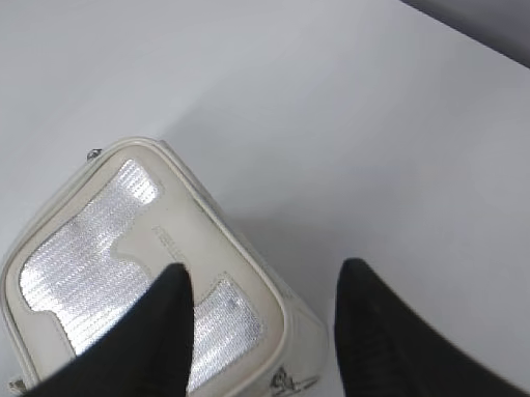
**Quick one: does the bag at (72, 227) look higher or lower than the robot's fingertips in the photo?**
Higher.

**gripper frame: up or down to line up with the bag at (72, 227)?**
Down.

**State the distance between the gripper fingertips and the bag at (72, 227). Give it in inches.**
Around 9.0 inches.

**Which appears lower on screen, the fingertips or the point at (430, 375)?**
The point at (430, 375).

